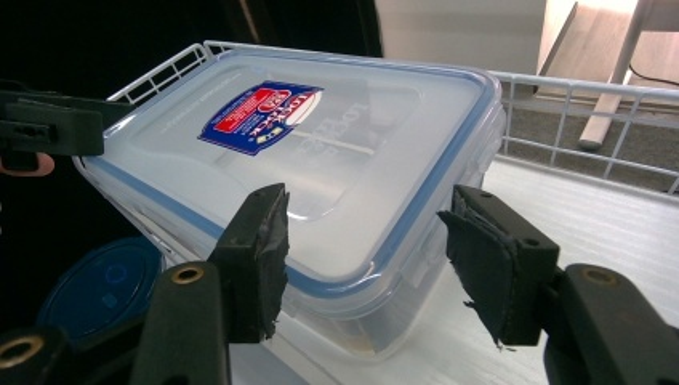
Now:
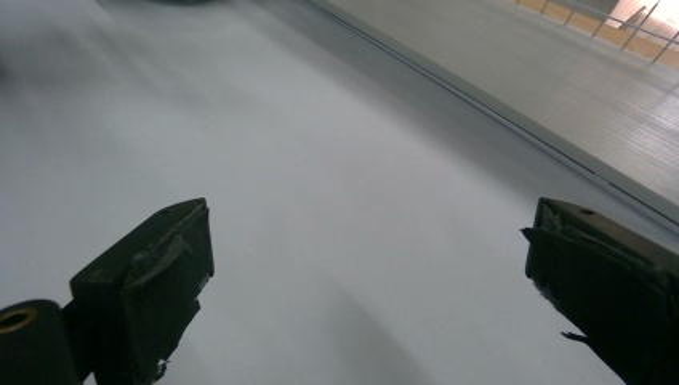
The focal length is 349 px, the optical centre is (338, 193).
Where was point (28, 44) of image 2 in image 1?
out of view
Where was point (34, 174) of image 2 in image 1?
out of view
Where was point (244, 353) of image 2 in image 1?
out of view
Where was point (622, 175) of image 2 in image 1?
out of view
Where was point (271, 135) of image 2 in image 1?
out of view
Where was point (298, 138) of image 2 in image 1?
out of view
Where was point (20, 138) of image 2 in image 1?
out of view
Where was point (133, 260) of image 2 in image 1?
on the gripper
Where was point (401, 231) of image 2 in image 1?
out of view
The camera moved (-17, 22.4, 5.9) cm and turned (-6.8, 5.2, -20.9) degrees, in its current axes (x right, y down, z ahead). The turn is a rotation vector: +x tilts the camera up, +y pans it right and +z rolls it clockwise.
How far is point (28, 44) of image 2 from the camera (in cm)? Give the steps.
In image 1: out of view, so can't triangulate
Depth: about 26.9 cm
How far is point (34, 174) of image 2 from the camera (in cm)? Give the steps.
In image 1: out of view, so can't triangulate
Depth: about 19.4 cm
